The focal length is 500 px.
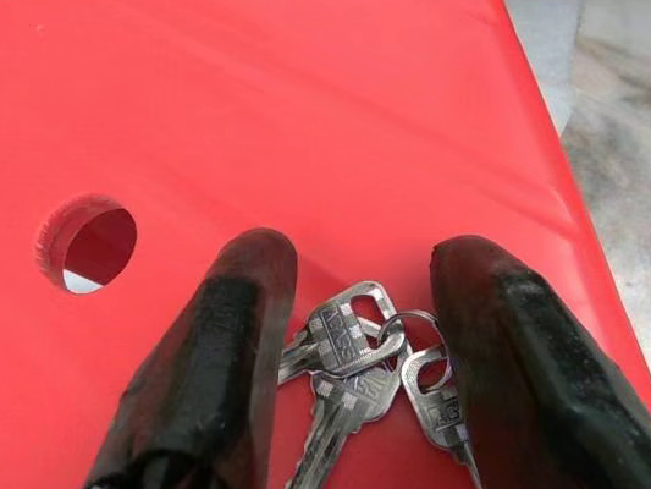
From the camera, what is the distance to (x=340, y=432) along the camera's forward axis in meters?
0.095

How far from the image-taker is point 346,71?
0.148 metres

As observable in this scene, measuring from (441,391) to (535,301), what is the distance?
0.117 ft

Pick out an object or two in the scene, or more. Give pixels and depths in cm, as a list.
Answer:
- keys (367, 375): 9.9 cm

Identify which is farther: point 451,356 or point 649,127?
point 649,127

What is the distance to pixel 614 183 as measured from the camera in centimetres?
57.6

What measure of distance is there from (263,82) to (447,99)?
5.6 cm

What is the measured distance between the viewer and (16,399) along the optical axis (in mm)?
114

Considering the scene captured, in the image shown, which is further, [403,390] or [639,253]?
[639,253]

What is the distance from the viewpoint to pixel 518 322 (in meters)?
0.063

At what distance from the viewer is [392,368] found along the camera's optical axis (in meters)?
0.101

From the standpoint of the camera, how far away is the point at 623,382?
2.38 inches

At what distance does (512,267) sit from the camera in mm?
75

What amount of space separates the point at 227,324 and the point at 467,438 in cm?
5.1

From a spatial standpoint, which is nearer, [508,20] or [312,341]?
[312,341]

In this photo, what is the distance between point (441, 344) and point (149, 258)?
75 millimetres

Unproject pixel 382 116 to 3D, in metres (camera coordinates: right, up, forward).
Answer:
(0.016, 0.036, 0.137)

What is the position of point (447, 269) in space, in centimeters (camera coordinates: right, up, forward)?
(2.3, -0.5, 9.0)
